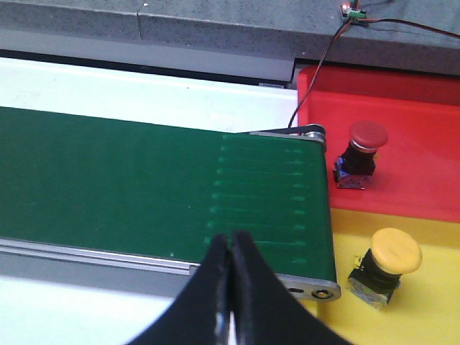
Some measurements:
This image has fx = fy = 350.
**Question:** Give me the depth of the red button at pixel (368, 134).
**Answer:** 14.1 inches

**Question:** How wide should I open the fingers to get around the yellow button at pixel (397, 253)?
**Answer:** 1.4 inches

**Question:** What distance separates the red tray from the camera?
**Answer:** 16.5 inches

